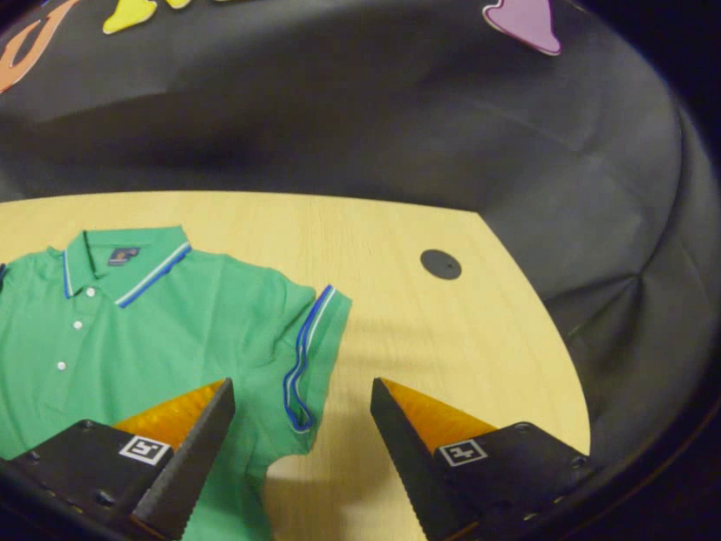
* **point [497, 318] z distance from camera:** 28.4 cm
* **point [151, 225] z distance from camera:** 28.0 cm
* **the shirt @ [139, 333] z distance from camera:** 16.7 cm
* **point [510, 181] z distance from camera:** 42.6 cm
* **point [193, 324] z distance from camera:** 19.4 cm
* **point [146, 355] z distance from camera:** 15.6 cm
